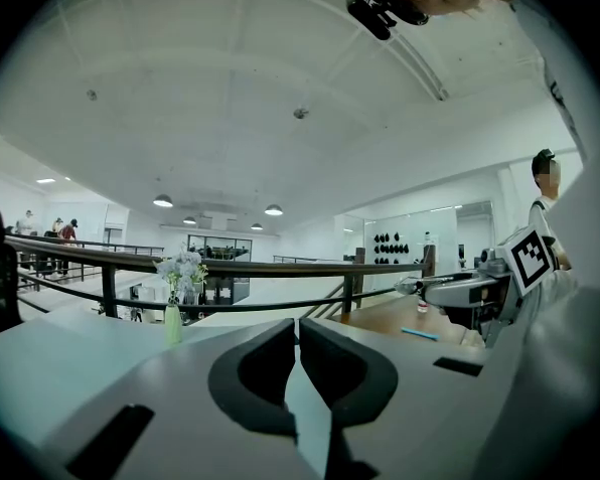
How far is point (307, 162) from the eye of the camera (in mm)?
3519

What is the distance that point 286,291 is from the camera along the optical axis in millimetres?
2069

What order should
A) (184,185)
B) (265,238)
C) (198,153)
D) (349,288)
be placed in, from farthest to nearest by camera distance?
1. (265,238)
2. (184,185)
3. (198,153)
4. (349,288)

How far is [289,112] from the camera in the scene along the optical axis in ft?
7.138

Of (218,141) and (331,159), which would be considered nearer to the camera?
(218,141)

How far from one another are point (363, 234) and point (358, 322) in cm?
430.2

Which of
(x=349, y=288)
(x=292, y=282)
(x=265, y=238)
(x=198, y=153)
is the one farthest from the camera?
(x=265, y=238)

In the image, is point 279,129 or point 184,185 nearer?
point 279,129

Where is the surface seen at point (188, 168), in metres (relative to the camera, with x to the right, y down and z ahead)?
(-2.811, -1.853, 3.143)

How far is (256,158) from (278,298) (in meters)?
3.121

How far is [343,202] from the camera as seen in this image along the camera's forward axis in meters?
3.399

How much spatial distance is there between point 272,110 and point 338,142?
150.0 centimetres

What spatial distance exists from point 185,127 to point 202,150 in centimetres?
69.4

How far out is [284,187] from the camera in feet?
15.020

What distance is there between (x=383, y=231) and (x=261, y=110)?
4269 millimetres

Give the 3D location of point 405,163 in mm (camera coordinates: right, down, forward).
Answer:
(1772, -1297, 2137)

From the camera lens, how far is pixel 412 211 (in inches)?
136.06

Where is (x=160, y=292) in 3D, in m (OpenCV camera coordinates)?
(-5.855, 2.173, 4.781)

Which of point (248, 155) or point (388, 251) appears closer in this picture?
point (248, 155)

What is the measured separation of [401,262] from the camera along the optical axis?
3665mm

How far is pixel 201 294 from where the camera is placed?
584.3cm

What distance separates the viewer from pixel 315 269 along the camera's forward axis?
0.877 m

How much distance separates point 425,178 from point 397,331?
2.358 metres
